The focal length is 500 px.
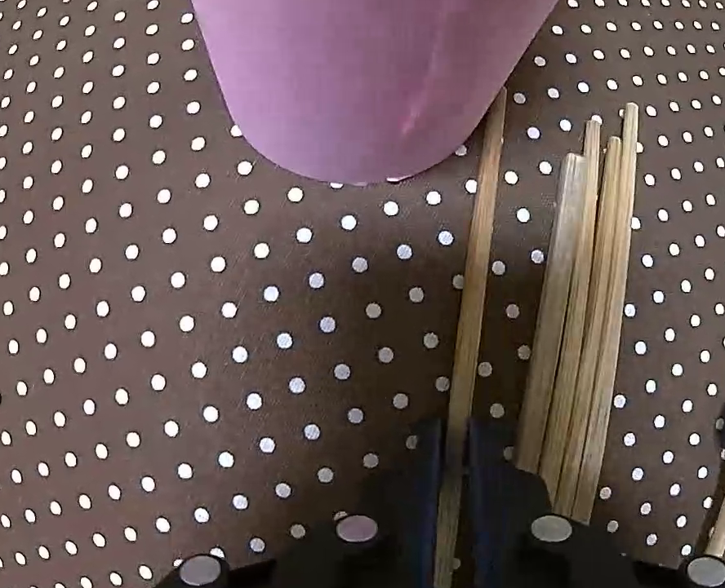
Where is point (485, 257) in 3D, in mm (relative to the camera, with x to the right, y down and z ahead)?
(27, -8, 107)

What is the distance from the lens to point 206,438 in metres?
0.095

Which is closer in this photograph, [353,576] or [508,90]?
[353,576]

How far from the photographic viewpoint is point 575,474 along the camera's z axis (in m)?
0.102

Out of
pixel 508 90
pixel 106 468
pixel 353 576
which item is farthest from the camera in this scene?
pixel 508 90

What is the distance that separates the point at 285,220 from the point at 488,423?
6.1 centimetres

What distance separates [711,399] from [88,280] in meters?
0.152

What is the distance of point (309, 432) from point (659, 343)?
0.275ft

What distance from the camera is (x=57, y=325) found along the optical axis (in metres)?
0.096

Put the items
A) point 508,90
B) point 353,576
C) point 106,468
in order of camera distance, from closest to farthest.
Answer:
point 353,576, point 106,468, point 508,90

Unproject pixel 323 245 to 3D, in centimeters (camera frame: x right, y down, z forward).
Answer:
(-0.8, -1.0, 10.6)

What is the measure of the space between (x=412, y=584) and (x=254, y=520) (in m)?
0.041

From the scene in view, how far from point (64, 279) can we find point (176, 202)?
3.1cm

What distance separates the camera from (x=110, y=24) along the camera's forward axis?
10.8 cm

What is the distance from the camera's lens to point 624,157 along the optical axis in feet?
0.365

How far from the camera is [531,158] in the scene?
112 millimetres

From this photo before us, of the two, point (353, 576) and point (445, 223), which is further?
point (445, 223)

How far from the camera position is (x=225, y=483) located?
0.095 m

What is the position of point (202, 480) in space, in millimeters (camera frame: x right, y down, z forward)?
(-34, 37, 94)

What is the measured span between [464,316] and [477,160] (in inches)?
1.43

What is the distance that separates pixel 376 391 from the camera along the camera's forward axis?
0.333 ft

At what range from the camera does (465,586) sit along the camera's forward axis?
0.102 metres
